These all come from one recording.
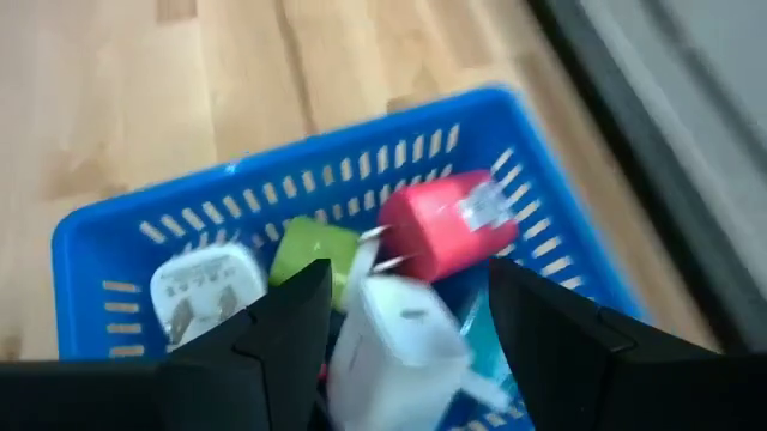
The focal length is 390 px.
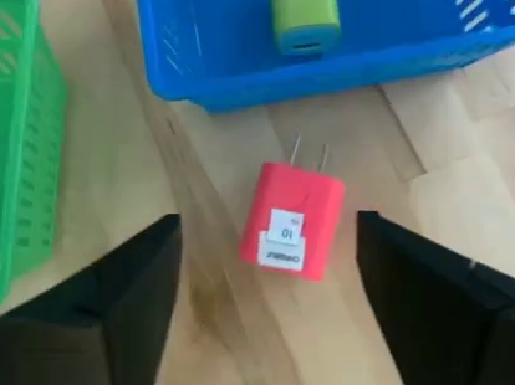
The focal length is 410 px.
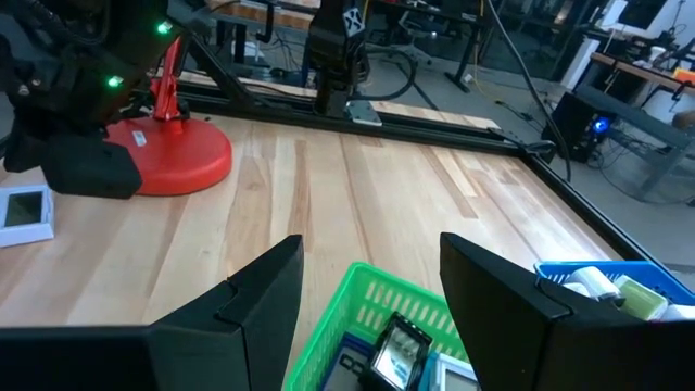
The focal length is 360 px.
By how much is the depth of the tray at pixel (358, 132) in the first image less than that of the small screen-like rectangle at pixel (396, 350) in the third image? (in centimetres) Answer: 11.4
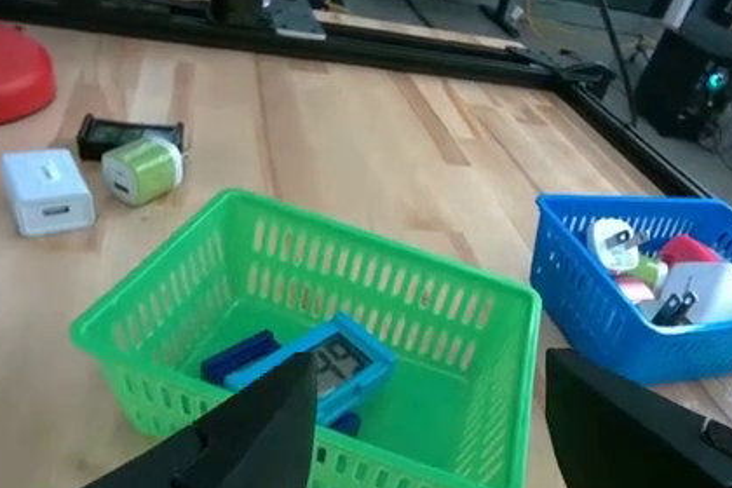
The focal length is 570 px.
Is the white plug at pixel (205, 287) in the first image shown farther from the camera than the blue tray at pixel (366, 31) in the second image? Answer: No.
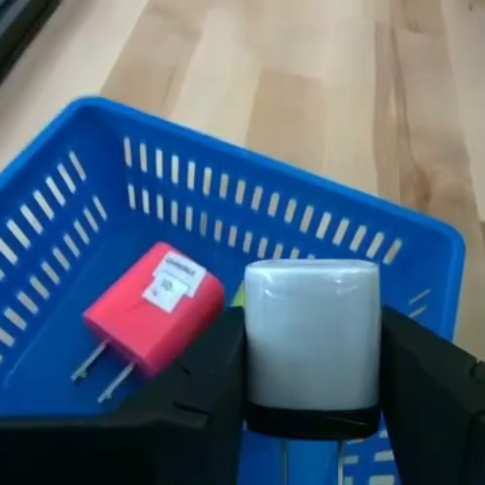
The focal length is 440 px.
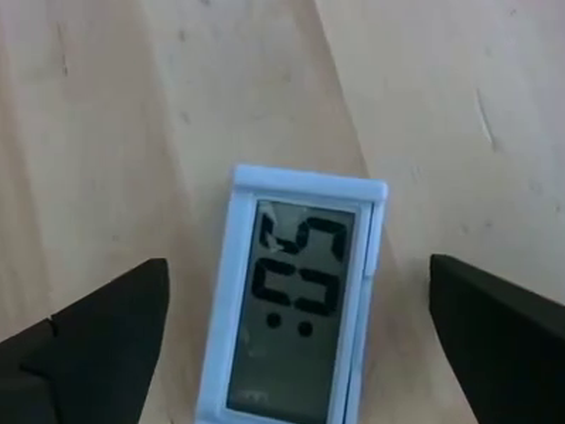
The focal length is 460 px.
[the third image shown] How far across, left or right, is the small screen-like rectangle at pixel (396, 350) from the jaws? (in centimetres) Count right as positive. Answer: 2.4
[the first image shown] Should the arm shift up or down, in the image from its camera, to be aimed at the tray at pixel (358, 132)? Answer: up
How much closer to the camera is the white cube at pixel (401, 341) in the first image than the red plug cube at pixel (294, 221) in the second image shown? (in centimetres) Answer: 5.3
